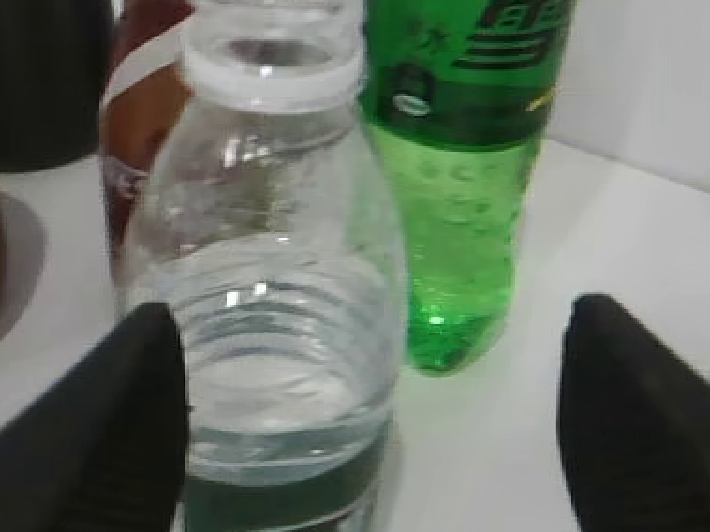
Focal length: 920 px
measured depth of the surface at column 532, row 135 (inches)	10
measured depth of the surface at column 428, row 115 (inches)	10
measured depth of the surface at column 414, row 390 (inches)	12
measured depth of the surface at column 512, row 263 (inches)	12
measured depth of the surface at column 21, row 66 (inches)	14
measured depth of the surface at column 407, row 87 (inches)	10
